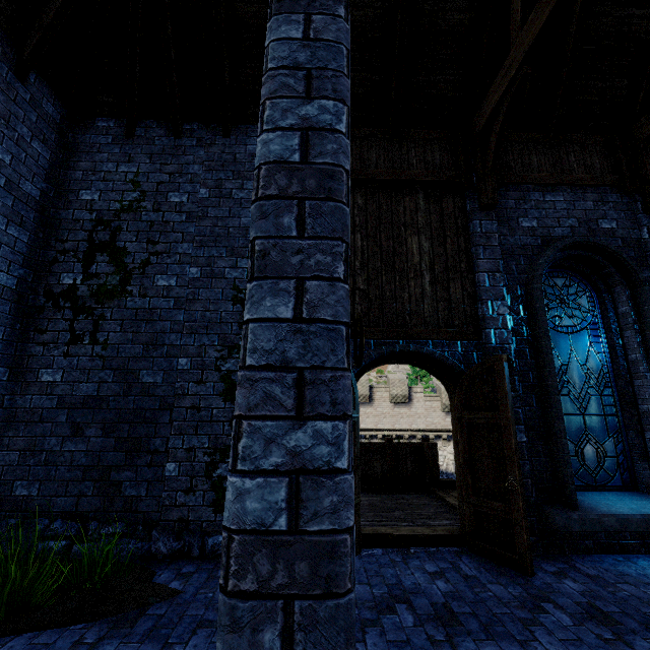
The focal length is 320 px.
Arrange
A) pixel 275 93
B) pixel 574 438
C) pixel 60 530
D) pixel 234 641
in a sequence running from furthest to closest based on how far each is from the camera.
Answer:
pixel 574 438
pixel 60 530
pixel 275 93
pixel 234 641

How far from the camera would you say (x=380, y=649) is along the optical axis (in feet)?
8.81

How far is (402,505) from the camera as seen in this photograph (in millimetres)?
6699

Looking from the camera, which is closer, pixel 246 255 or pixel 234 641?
pixel 234 641

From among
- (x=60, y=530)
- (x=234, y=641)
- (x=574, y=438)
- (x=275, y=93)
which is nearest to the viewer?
(x=234, y=641)

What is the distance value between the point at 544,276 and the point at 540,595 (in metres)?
4.81

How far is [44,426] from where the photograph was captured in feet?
15.4

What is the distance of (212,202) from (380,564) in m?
6.04

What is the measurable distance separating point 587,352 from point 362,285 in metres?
4.07

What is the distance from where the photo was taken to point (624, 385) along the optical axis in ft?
17.6

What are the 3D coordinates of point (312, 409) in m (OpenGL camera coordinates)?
(-0.05, -0.34, -1.29)

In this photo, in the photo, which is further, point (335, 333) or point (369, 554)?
point (369, 554)

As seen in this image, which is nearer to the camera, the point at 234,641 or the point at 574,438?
the point at 234,641

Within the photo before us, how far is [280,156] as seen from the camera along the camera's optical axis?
1581 mm

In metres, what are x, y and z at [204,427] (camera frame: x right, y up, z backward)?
(-1.76, -1.49, -4.76)

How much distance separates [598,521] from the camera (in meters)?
4.24

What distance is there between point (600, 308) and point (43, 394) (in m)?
9.25

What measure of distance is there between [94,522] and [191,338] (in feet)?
9.04

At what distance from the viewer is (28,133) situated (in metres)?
5.16

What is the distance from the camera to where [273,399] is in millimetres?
1293

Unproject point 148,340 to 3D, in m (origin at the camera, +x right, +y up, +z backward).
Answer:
(-2.74, -0.24, -5.05)

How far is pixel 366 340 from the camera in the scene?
206 inches

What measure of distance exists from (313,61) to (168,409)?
465 cm
